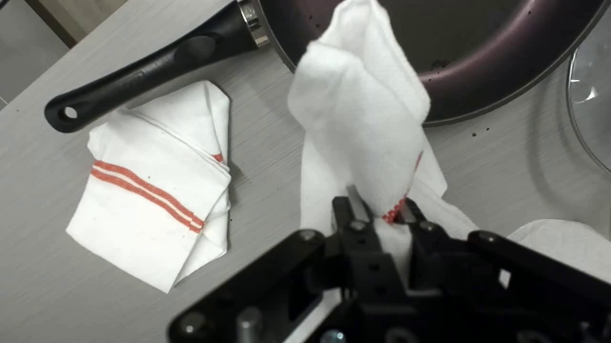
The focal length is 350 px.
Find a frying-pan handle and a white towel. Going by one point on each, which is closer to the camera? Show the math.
Frying-pan handle: pixel (221, 38), depth: about 28.8 cm
White towel: pixel (149, 220), depth: about 41.0 cm
Depths: 28.8 < 41.0
Closer: frying-pan handle
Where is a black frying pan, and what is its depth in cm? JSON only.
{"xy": [484, 45], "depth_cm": 35.1}
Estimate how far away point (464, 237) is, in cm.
15.3
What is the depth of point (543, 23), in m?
0.328
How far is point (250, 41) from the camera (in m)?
0.299
